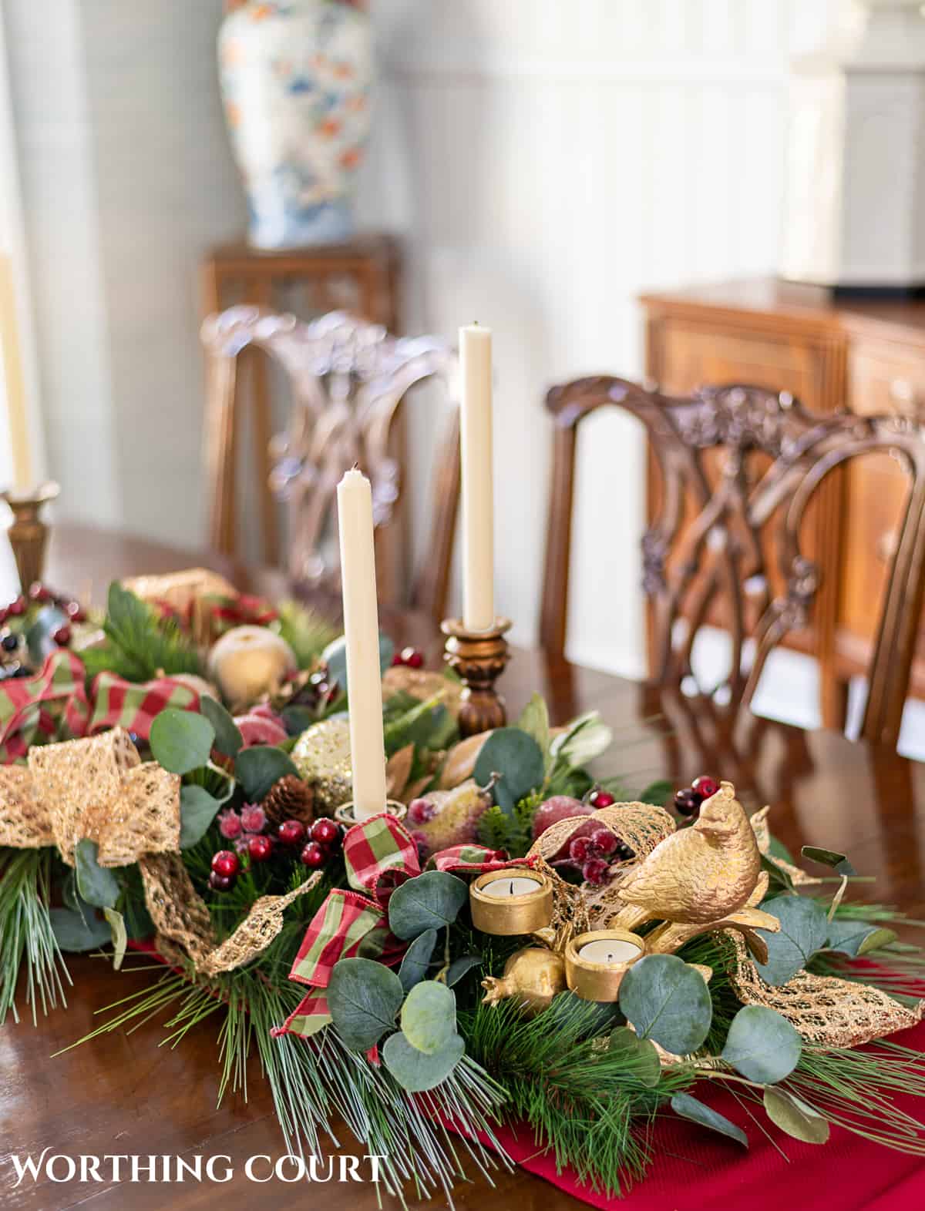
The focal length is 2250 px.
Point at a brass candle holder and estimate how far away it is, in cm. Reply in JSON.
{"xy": [478, 672], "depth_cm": 159.5}
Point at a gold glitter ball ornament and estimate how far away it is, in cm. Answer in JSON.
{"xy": [326, 762], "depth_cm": 154.5}
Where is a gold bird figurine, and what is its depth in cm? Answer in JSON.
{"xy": [696, 870], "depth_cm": 131.0}
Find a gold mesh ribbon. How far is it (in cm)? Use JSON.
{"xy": [196, 922], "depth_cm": 149.2}
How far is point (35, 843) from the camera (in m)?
1.55
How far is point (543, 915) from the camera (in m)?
1.34
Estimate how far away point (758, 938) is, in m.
1.36
